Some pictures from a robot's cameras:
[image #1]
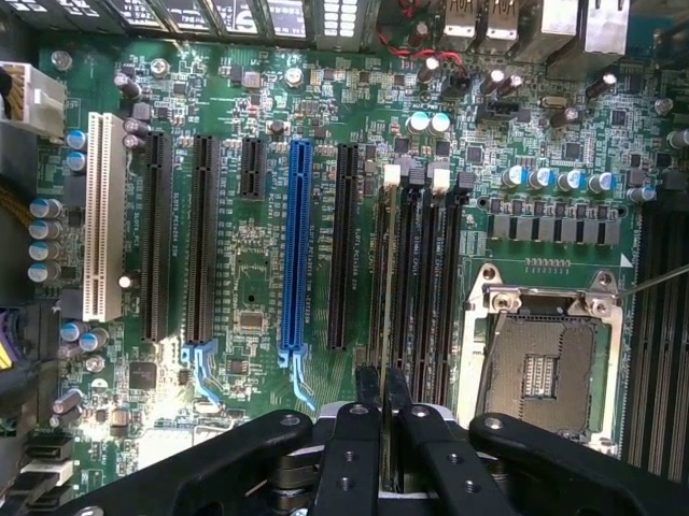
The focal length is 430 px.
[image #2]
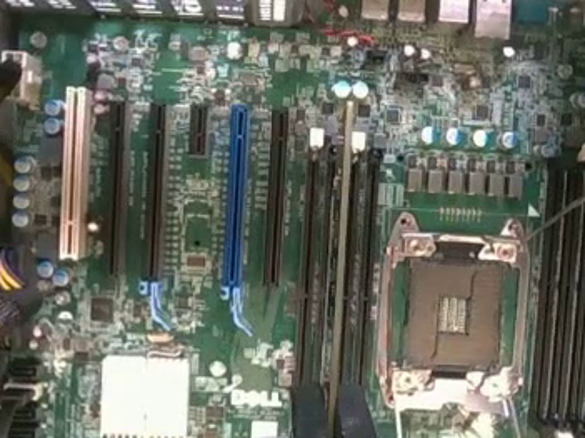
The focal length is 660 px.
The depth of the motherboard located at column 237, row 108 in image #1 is 18.4 centimeters.
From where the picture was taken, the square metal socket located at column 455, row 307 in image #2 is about 34.1 centimeters away.
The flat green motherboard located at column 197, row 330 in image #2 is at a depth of 33.6 centimeters.
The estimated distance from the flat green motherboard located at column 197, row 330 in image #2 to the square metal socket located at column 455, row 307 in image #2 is 13.4 centimeters.
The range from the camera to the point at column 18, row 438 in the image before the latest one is 17.9 centimeters.
